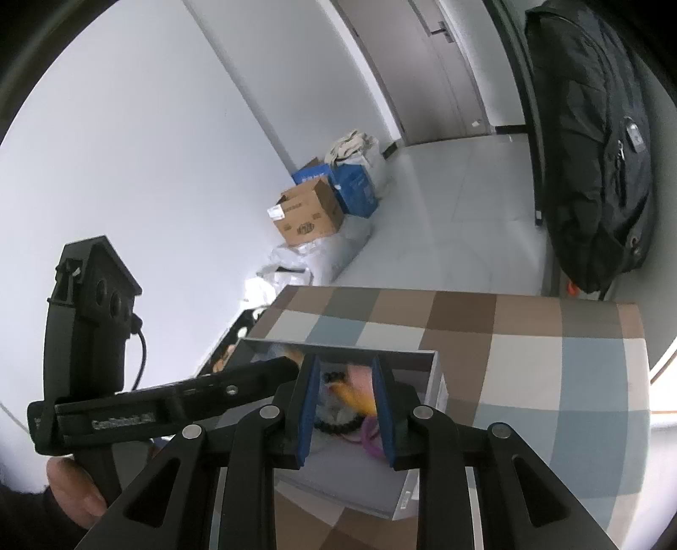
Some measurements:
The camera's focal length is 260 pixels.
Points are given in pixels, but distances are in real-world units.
Q1. For the log: distance between the point at column 303, row 280 and the point at column 197, row 397?
A1. Estimated: 1.049 m.

Q2. For the log: distance between the point at column 293, row 115 and the point at column 540, row 342?
A2. Estimated: 1.590 m.

Q3. For the log: distance between the point at column 187, row 330 and the point at column 424, row 252?
A3. Estimated: 1.016 m.

Q4. Which is nearest the camera out of the point at column 197, row 397 and the point at column 187, row 330?
A4. The point at column 197, row 397 is in front.

Q5. what depth is the point at column 314, row 112 at
A5. Depth: 1.361 m.

Q6. Compute the depth of the point at column 293, row 115 in camera coordinates.
A6. About 1.237 m.

Q7. i need the depth for the point at column 424, row 252
A7. Its depth is about 1.000 m.

Q8. Which is the more faraway one, the point at column 540, row 342 or the point at column 303, row 280?
A8. Probably the point at column 303, row 280.

